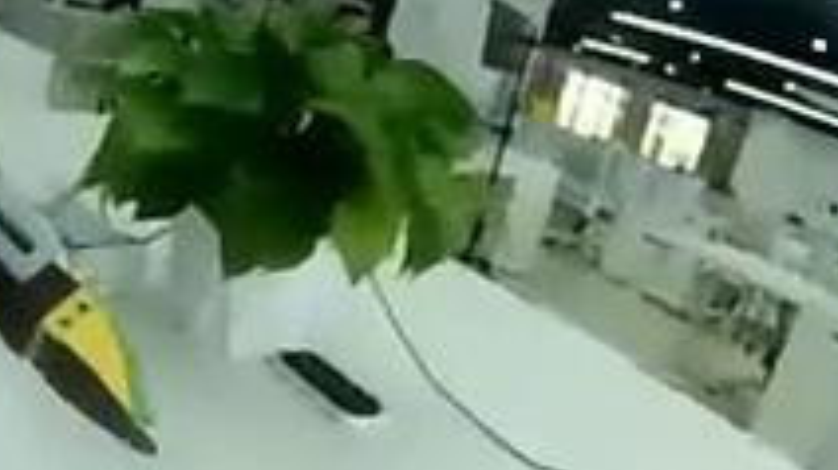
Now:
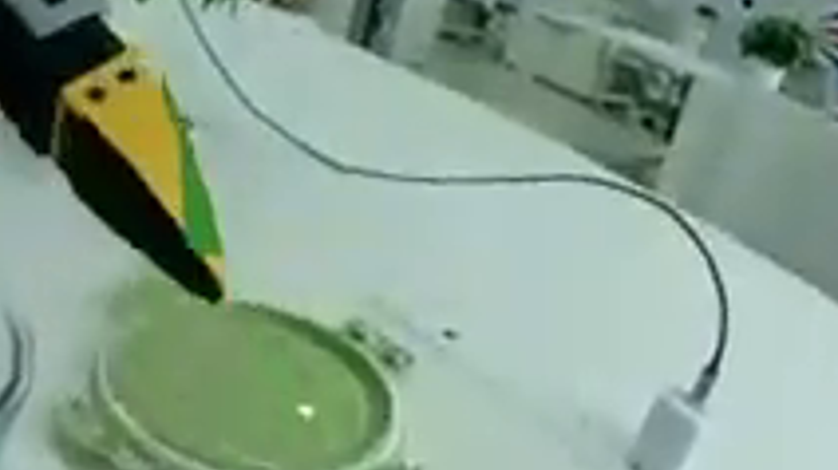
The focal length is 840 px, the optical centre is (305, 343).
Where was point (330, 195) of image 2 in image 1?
out of view
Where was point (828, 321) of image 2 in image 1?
out of view
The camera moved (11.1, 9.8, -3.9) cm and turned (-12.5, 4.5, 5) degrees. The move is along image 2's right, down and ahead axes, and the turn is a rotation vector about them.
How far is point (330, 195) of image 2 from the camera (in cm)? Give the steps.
Match in image 1: out of view, so can't triangulate
Estimated depth ≈ 72.1 cm
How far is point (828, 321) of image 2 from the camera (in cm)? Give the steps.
Match in image 1: out of view, so can't triangulate
Estimated depth ≈ 80.5 cm
